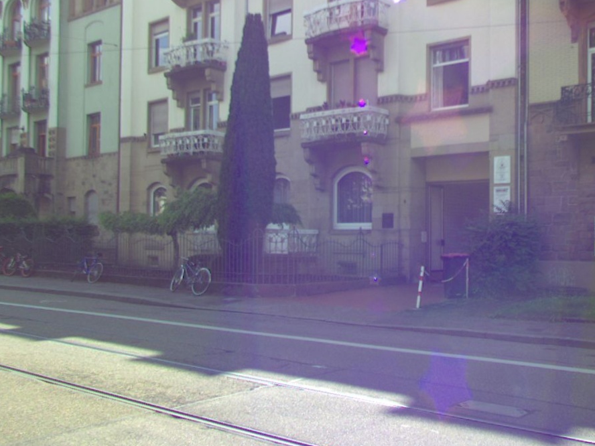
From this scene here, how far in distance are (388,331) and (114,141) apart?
23488mm

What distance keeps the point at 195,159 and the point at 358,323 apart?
48.7 ft

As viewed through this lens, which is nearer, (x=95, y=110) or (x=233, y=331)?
(x=233, y=331)

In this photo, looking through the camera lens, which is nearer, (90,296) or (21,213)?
(90,296)

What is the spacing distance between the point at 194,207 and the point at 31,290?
203 inches

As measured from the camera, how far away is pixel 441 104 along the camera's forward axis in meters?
21.0

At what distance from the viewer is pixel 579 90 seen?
676 inches

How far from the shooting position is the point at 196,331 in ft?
37.8

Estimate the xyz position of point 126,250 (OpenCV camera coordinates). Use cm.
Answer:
(-752, 121, 3080)

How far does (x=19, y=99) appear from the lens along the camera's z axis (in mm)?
38083

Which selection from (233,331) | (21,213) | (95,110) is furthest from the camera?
(95,110)

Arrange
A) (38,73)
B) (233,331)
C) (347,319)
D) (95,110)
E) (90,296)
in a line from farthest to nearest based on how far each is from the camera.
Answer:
1. (38,73)
2. (95,110)
3. (90,296)
4. (347,319)
5. (233,331)

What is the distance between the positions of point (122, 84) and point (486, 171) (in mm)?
18711

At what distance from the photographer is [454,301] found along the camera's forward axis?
15522mm

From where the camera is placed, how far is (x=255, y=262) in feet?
60.3

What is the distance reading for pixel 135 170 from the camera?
31.1 meters

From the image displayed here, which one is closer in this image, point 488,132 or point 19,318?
point 19,318

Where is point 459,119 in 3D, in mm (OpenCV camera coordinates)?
(4831, -2978, 19400)

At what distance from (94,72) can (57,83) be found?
6.75 feet

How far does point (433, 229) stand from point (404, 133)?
3.26m

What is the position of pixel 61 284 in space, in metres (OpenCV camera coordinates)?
(-7.27, 1.88, 21.68)

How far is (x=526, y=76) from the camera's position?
18.3 metres

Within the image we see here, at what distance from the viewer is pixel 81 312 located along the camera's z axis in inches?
580
